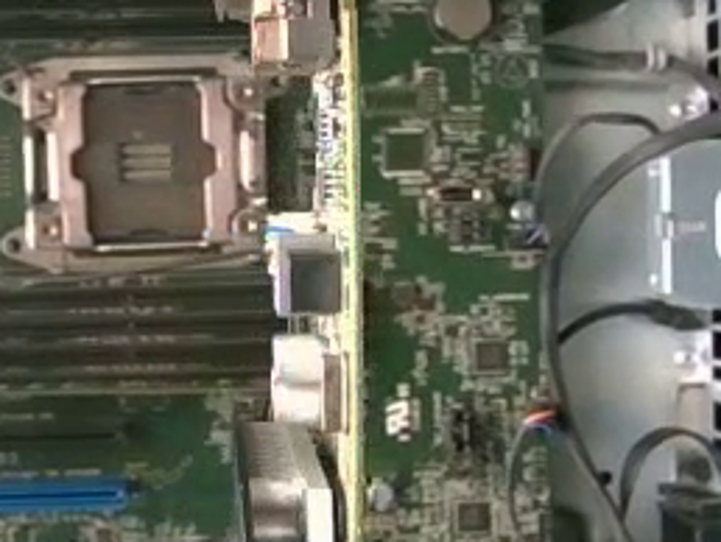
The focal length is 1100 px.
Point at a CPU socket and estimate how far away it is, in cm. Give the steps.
Position in the image: (146, 146)
Opposite edges: (26, 163), (264, 163)
Apparent size = 264 − 26 = 238 px
Physical size ≈ 8.3 cm
Distance from the camera = focal length × physical size ÷ apparent size = 1100 × 8.3 ÷ 238 = 38.4 cm
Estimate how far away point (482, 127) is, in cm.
39.4
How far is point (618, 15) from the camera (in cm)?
41.3
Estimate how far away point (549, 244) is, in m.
0.39
